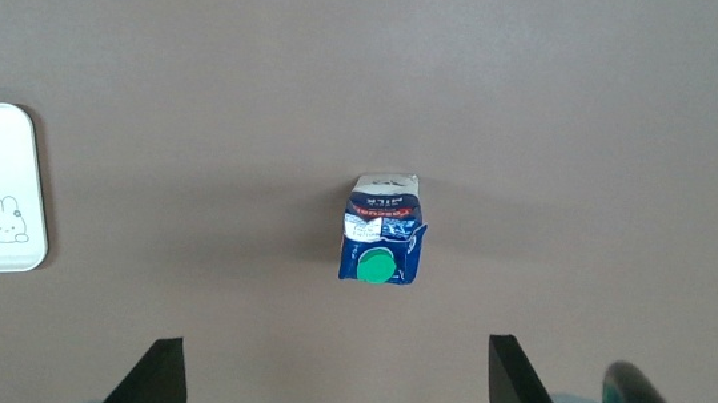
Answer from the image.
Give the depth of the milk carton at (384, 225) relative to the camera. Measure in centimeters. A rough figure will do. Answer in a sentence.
From the viewpoint of this photo, the milk carton at (384, 225) is 45 cm away.
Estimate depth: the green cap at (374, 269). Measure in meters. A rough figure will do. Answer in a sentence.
From where the picture was taken, the green cap at (374, 269) is about 0.45 m away.
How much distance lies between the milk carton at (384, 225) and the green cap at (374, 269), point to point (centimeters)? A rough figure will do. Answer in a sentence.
The 3D distance between the milk carton at (384, 225) and the green cap at (374, 269) comes to 4 cm.
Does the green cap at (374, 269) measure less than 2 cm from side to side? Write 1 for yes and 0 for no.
0
